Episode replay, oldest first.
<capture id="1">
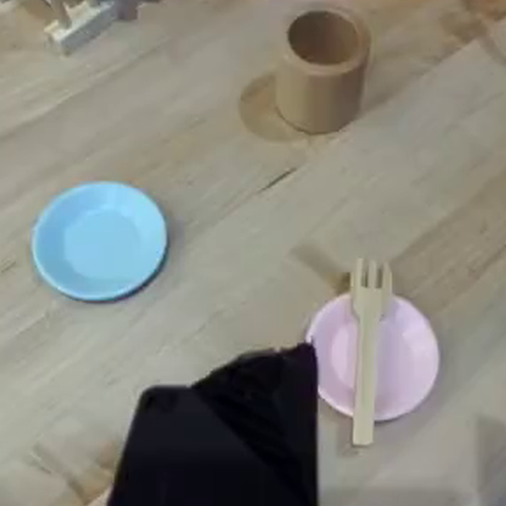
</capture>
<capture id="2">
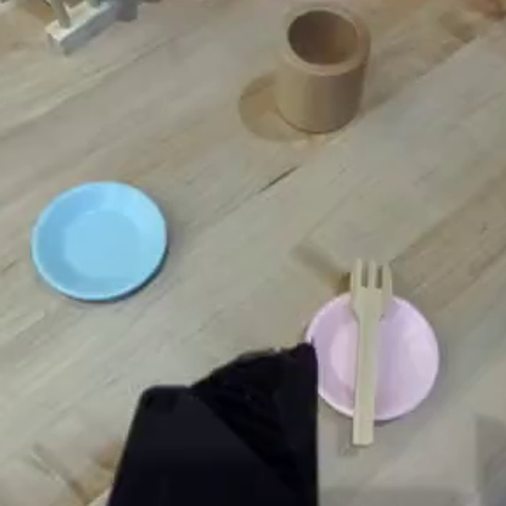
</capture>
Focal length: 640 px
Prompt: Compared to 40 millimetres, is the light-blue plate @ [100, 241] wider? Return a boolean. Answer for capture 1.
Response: True

